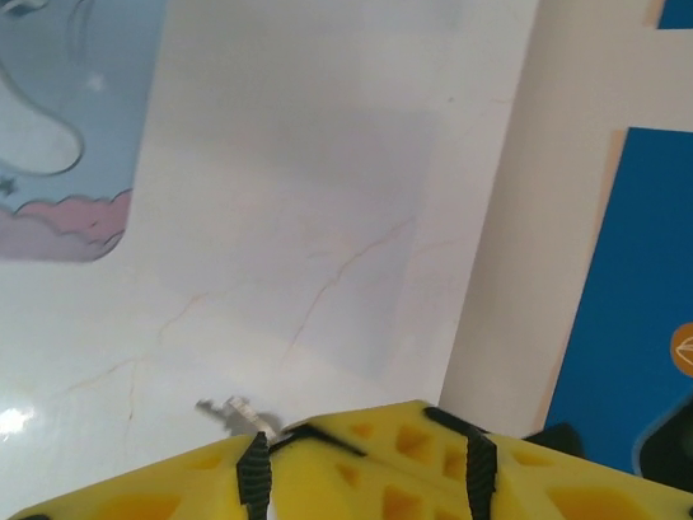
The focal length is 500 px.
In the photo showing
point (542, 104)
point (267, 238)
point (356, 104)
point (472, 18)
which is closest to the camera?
point (267, 238)

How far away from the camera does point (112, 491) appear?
0.229ft

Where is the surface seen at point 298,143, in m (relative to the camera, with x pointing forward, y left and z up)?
(0.340, 0.032, 0.079)

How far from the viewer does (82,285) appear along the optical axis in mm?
247

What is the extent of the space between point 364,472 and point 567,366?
1.863 ft

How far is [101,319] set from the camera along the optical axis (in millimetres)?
259

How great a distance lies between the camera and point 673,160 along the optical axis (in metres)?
0.551

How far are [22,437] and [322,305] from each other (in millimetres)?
218

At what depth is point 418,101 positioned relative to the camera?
0.444 metres

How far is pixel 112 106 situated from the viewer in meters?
0.166

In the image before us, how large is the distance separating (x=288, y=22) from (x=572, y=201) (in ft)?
1.449

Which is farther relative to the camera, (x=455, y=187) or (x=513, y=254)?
(x=513, y=254)

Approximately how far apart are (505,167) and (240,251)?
0.450 metres

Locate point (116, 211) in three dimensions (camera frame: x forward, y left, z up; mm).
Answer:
(176, 80, 17)

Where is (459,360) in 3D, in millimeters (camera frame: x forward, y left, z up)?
(683, -156, -139)

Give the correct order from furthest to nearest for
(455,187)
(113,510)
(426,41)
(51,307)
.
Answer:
(455,187), (426,41), (51,307), (113,510)

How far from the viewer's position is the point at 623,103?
582 millimetres

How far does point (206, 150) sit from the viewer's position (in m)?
0.285

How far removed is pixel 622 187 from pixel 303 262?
0.421 meters

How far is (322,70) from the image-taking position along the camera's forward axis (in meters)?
0.342

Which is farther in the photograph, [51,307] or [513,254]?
[513,254]

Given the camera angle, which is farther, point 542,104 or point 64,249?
point 542,104

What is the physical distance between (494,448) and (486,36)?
1.713 feet
